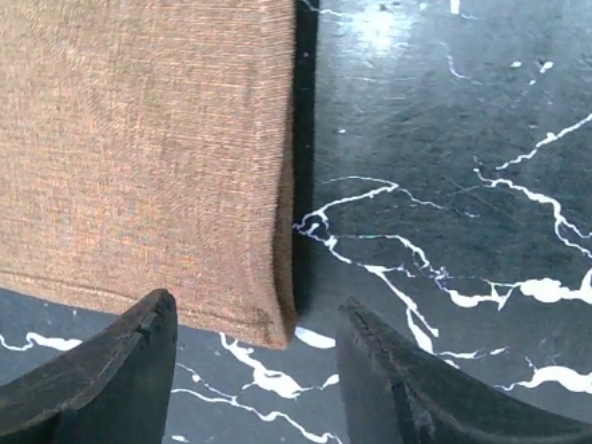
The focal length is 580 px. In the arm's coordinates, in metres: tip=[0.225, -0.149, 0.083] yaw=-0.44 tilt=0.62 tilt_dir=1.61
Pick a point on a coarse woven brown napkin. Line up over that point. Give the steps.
Coarse woven brown napkin: at (42, 48)
Spot straight below the gripper: (316, 221)
Error right in the image ~ -0.111 m
Error up in the image ~ 0.060 m
Image right, in the arm's axes = (cos(yaw), sin(yaw)) = (cos(-0.44), sin(-0.44)) = (0.905, -0.426)
Image up, in the arm's axes = (-sin(yaw), cos(yaw)) = (0.426, 0.905)
Move = error right * image right + error up * image up = -0.111 * (0.905, -0.426) + 0.060 * (0.426, 0.905) = (-0.075, 0.102) m
Target = tip + move = (0.225, -0.149) + (-0.075, 0.102) = (0.150, -0.047) m
Length of the move = sqrt((-0.075)**2 + 0.102**2) = 0.127 m
Lined up before moving (within 0.02 m)? 0.127 >= 0.02, so no
